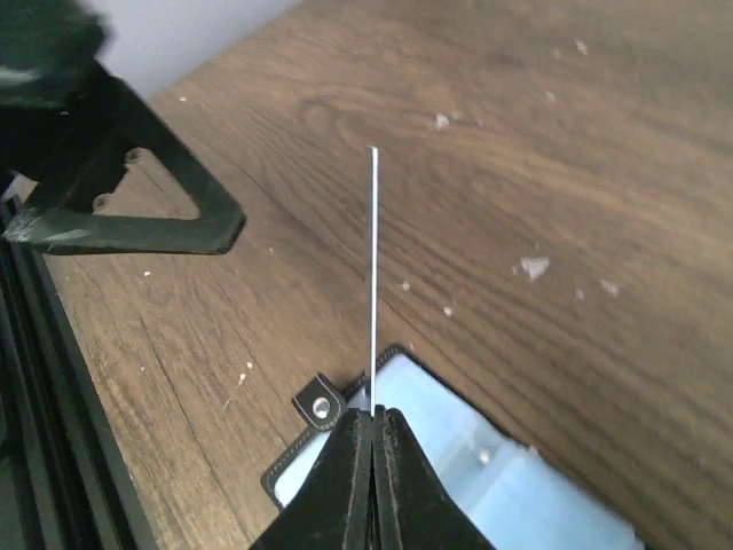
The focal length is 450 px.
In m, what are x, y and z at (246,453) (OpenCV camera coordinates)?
(-0.065, 0.099, 0.247)

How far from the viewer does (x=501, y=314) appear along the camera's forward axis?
0.255m

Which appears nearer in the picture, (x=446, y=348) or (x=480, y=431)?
(x=480, y=431)

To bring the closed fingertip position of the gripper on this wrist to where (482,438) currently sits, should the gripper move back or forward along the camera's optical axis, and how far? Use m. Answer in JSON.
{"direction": "forward", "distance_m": 0.116}

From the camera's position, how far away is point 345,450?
2.85 inches

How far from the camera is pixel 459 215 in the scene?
12.02 inches

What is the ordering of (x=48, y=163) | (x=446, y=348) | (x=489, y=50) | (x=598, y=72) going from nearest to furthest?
(x=48, y=163) < (x=446, y=348) < (x=598, y=72) < (x=489, y=50)

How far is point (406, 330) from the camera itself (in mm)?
265

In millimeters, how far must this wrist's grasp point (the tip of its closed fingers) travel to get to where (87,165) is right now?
131

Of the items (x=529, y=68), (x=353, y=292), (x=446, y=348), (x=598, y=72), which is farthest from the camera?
(x=529, y=68)

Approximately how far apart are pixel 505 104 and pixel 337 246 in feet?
0.603

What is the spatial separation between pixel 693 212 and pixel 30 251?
1.746 feet

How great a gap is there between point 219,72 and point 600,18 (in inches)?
16.14

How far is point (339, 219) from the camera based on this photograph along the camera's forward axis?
1.094 feet

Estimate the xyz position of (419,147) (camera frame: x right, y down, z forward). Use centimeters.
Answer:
(4.4, -10.2, 35.8)

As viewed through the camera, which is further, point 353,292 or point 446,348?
point 353,292

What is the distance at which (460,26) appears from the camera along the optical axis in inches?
17.69

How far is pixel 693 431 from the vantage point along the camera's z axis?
0.647ft

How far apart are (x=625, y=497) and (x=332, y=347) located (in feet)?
0.535

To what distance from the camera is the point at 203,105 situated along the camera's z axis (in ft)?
1.619

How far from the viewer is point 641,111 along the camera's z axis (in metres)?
0.318

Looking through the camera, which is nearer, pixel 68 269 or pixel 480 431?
pixel 480 431

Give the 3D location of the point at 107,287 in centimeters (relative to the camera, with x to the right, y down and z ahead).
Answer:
(-20.8, 1.0, 35.9)

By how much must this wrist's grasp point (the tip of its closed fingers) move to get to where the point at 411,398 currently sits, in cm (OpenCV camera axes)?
(2.3, 2.9, 13.5)

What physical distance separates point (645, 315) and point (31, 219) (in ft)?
0.901

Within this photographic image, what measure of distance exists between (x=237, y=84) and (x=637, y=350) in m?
0.471

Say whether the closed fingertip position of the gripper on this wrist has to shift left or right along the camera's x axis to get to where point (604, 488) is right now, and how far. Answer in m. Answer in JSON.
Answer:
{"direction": "right", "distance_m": 0.104}
